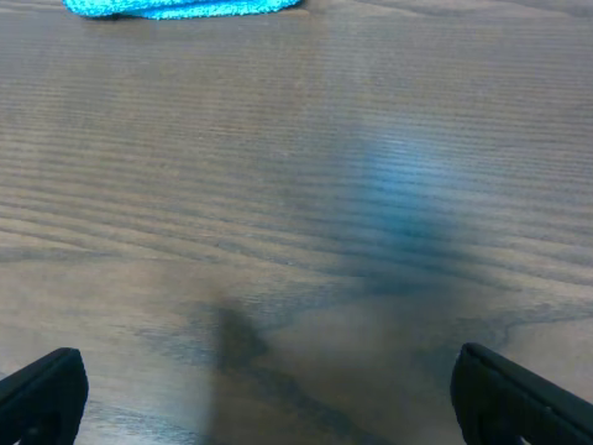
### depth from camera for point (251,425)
I'd estimate 15.9 cm.

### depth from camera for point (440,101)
I'd estimate 23.2 cm.

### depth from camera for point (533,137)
I'd estimate 21.9 cm.

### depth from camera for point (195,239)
I'd estimate 19.6 cm.

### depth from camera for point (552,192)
I'd estimate 20.5 cm.

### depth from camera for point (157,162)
I'd estimate 21.7 cm.

